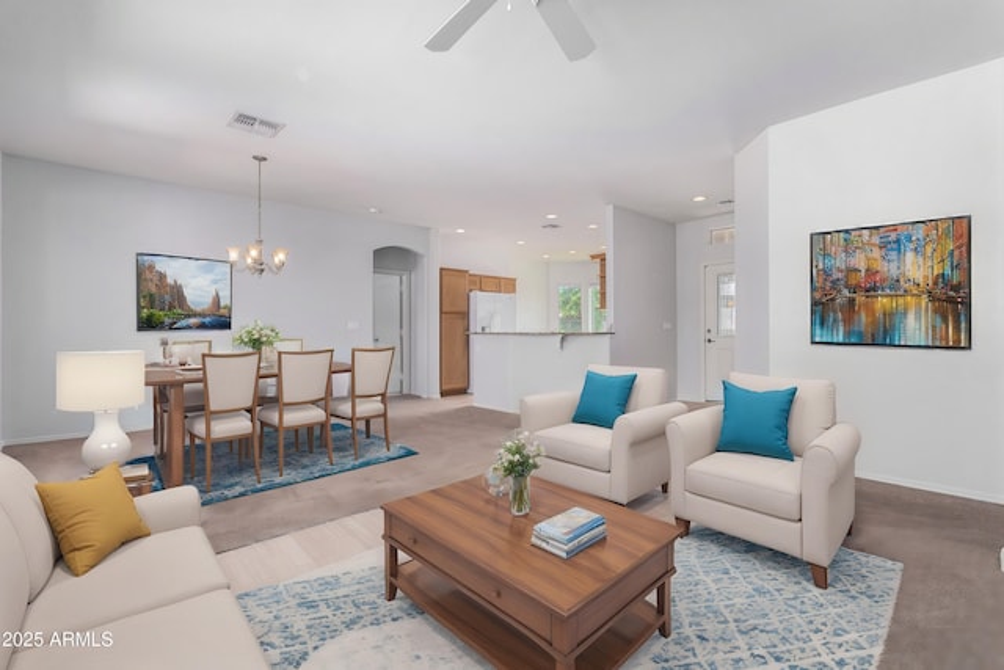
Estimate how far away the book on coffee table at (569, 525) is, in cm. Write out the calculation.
Edges: (542, 538), (598, 514)
True size ≈ 22.2 cm
Apparent size = √((598 − 542)² + (538 − 514)²) = 61 px
Focal length ≈ 500 px
Depth = focal length × true size / apparent size = 500 × 22.2 / 61 = 182.0 cm
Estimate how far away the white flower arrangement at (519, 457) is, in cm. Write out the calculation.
Edges: (496, 454), (542, 454)
True size ≈ 18.3 cm
Apparent size = 542 − 496 = 46 px
Depth = focal length × true size / apparent size = 500 × 18.3 / 46 = 198.9 cm
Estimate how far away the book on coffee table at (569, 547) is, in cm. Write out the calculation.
Edges: (530, 543), (606, 534)
True size ≈ 26.8 cm
Apparent size = √((606 − 530)² + (543 − 534)²) = 77 px
Depth = focal length × true size / apparent size = 500 × 26.8 / 77 = 174.0 cm
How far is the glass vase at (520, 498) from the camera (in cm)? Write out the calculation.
Edges: (519, 476), (520, 516)
True size ≈ 16.5 cm
Apparent size = √((520 − 519)² + (516 − 476)²) = 40 px
Depth = focal length × true size / apparent size = 500 × 16.5 / 40 = 206.2 cm
